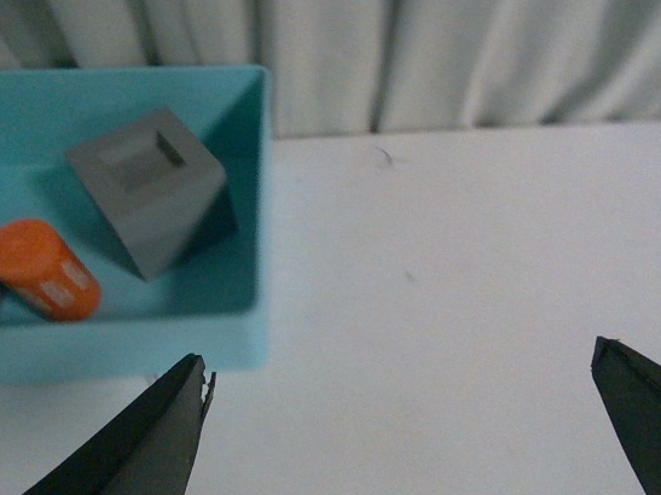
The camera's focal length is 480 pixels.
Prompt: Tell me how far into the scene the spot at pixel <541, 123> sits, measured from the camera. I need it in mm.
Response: 527 mm

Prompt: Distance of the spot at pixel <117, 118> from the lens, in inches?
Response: 17.0 in

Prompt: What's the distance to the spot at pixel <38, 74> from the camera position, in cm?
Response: 39.1 cm

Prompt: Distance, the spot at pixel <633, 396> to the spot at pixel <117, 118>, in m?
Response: 0.446 m

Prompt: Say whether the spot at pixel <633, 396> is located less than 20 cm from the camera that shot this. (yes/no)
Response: yes

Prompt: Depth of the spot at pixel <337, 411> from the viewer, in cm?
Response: 34.7 cm

